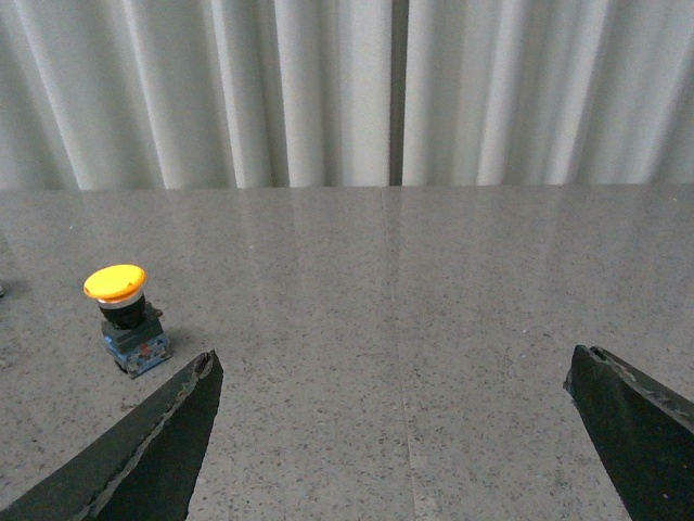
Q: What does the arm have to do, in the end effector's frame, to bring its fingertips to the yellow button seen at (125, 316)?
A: 6.3 inches to the left, 4.2 inches down, 6.2 inches forward
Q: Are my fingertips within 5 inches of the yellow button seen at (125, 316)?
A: no
